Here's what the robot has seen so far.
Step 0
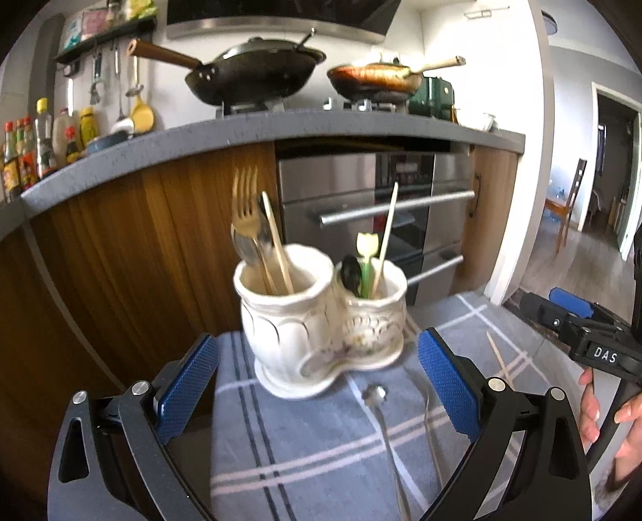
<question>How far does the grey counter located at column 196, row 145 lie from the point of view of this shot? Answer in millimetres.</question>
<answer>~293 mm</answer>
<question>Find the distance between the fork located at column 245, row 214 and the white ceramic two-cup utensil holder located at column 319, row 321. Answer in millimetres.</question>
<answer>~114 mm</answer>
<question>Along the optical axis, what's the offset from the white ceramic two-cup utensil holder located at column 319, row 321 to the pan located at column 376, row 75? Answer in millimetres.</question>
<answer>~366 mm</answer>
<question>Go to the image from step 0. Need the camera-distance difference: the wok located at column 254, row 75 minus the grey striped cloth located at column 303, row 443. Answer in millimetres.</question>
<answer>~224 mm</answer>
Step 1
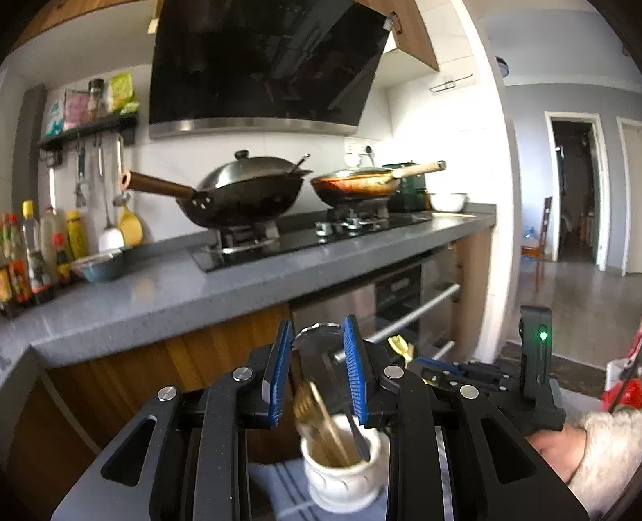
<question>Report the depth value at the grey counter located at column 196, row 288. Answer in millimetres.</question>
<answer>~345 mm</answer>
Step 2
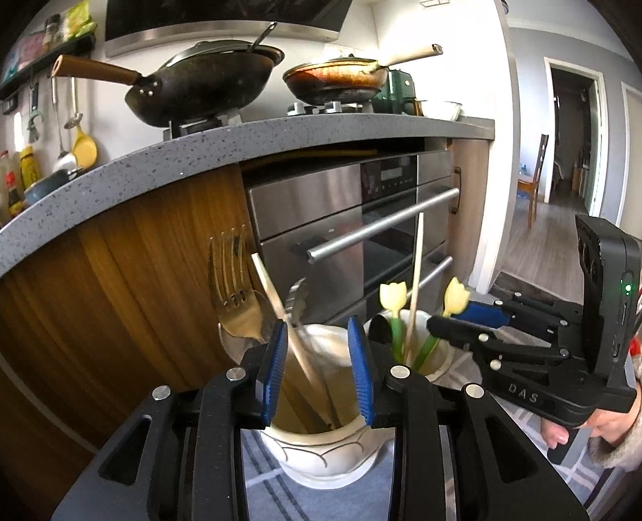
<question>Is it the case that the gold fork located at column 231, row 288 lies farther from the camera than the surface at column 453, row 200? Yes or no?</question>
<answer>no</answer>
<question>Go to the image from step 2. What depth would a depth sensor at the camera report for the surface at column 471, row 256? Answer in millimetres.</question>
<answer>~1038 mm</answer>
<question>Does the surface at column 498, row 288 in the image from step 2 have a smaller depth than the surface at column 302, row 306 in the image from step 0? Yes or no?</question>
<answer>no</answer>
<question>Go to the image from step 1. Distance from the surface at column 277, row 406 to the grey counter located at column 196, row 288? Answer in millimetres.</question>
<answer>~324 mm</answer>
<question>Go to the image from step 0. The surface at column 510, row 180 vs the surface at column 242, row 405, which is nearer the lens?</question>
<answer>the surface at column 242, row 405</answer>
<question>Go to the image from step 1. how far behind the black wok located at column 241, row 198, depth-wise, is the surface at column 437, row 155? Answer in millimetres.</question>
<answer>~609 mm</answer>
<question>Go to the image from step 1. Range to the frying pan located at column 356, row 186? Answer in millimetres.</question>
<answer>~736 mm</answer>
